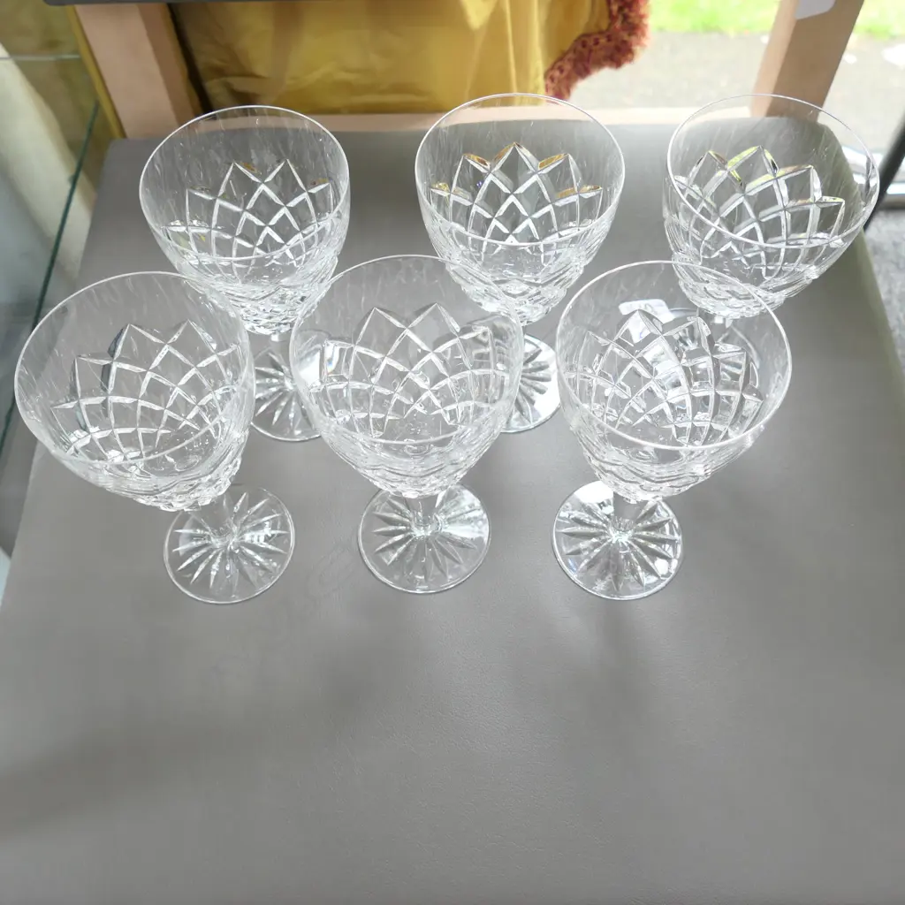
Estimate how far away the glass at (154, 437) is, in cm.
44.8
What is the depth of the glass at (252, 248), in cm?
49.2
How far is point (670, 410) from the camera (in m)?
0.409
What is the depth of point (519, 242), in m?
0.453
